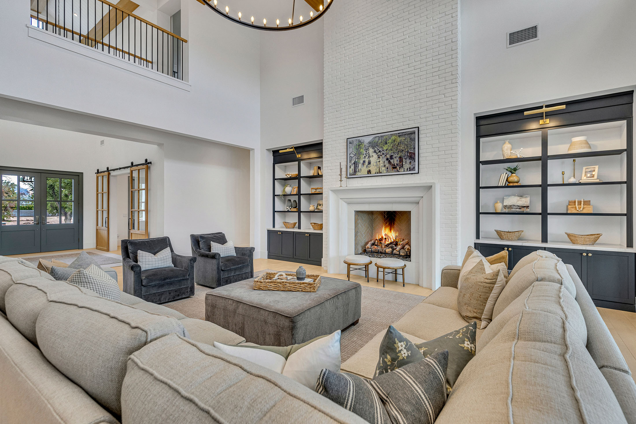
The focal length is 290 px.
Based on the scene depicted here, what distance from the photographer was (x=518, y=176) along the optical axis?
4.30 m

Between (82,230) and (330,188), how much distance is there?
7.78 m

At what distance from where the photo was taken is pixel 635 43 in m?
3.38

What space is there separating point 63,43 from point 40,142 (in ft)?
17.8

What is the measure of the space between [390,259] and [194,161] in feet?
15.7

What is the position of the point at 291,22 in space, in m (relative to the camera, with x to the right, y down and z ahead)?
(-0.31, -2.18, 3.34)

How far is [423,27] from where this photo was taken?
4602mm

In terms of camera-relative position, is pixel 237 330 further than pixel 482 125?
No

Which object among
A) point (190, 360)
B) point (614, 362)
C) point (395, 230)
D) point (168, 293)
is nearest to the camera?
point (190, 360)

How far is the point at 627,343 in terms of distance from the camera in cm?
268

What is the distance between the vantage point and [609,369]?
0.75 m

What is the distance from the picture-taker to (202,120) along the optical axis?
5684 millimetres

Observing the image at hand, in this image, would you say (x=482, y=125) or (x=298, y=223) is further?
(x=298, y=223)

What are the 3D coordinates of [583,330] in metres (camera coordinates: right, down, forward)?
(0.81, 0.36, 0.89)

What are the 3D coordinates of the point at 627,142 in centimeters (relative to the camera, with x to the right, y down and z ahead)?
(378, -84, 355)

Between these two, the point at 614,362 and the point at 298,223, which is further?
the point at 298,223

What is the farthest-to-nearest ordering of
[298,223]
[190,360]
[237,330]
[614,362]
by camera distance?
1. [298,223]
2. [237,330]
3. [614,362]
4. [190,360]

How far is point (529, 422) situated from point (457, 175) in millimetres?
4331

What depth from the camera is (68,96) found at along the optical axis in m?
4.04

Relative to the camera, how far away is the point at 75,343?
30.0 inches

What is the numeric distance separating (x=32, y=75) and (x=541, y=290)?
5.68m

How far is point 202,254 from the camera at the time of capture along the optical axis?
4.38 metres

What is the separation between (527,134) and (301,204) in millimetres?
4254
